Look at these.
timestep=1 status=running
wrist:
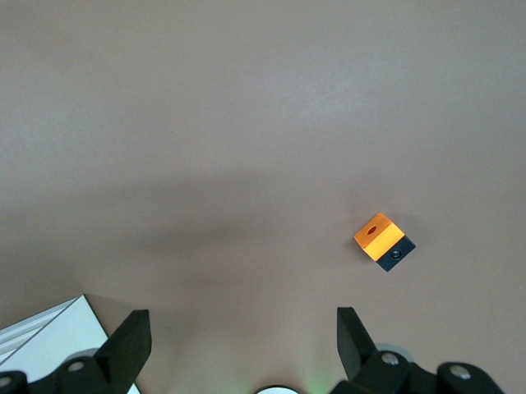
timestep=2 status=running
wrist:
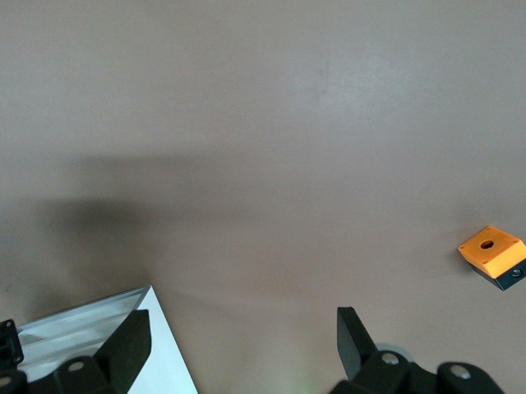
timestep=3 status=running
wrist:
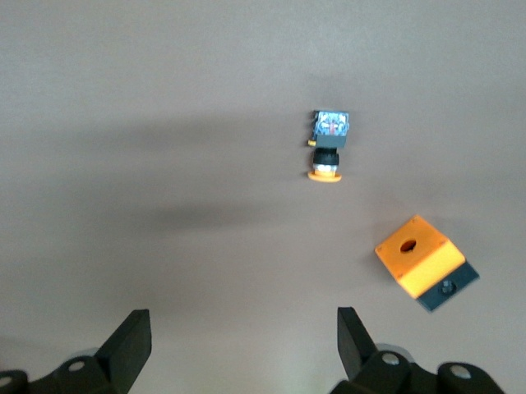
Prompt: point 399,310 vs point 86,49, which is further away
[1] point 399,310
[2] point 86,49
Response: 1

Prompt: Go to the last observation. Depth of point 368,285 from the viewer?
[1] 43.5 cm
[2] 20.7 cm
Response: 1

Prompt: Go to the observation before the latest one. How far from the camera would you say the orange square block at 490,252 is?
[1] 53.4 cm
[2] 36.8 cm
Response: 1

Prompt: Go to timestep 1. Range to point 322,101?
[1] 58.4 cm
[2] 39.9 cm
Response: 1

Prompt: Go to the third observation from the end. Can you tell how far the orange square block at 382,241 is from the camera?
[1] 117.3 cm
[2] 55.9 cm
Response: 2

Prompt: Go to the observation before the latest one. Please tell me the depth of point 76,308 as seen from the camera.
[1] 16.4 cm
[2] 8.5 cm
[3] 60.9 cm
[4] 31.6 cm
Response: 3

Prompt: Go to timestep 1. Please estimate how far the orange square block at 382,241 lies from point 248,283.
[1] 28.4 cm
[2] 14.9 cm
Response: 1

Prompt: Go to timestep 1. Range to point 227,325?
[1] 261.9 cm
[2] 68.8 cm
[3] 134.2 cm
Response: 2

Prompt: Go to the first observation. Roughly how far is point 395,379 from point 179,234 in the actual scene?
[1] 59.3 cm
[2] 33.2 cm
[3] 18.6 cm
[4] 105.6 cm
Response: 1

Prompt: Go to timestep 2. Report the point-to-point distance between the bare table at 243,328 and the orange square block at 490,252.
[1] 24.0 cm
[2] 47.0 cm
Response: 2

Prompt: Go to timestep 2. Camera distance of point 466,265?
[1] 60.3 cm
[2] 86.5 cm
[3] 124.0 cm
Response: 1

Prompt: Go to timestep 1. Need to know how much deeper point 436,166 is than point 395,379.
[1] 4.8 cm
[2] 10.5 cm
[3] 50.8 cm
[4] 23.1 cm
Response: 3

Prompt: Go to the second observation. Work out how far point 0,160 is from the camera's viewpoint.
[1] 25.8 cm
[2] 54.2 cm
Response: 2

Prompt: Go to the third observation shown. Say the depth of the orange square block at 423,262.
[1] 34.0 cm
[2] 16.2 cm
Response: 1

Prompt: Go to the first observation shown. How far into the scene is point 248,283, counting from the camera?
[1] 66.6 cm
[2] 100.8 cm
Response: 1

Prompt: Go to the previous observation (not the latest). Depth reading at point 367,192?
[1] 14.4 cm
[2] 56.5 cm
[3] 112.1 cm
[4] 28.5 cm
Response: 2

